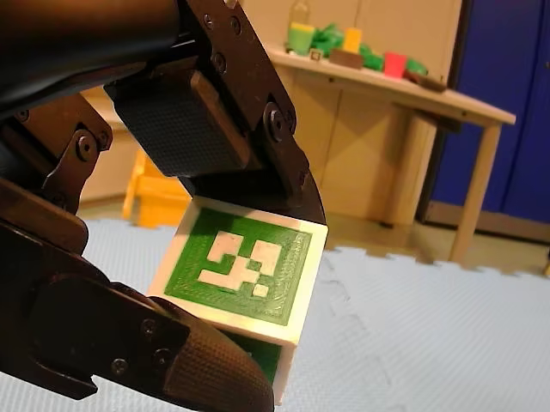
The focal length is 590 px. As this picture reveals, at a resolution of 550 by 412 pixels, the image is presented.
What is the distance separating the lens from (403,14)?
81.09 inches

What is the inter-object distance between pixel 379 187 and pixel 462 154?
40.6 cm

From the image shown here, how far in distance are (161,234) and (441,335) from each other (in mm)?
257

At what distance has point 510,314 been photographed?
47.3cm

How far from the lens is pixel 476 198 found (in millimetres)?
1612

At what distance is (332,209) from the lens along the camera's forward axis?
2307mm

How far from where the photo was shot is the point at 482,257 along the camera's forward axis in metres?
2.161

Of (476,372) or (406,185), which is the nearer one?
(476,372)

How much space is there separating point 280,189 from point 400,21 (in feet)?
7.150

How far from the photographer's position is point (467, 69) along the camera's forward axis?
2.152 metres

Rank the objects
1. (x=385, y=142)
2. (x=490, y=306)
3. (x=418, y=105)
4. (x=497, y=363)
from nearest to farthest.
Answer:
(x=497, y=363), (x=490, y=306), (x=418, y=105), (x=385, y=142)

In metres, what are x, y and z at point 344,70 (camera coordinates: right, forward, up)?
(0.260, 1.454, 0.419)

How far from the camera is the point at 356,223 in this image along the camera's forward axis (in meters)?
2.255

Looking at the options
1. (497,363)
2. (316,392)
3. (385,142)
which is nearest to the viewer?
(316,392)

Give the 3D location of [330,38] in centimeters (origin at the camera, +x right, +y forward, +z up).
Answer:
(27.8, 177.4, 62.4)

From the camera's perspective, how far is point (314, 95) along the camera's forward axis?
2115 mm

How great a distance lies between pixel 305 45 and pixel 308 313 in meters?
1.339

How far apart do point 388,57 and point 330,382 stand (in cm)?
143.5

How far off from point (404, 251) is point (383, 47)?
2.604 ft

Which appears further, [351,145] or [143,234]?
[351,145]

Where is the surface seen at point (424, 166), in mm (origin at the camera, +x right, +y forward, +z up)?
(732, 2258, 262)

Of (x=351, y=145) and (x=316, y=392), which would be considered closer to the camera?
(x=316, y=392)

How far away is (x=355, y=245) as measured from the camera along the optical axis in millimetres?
2057
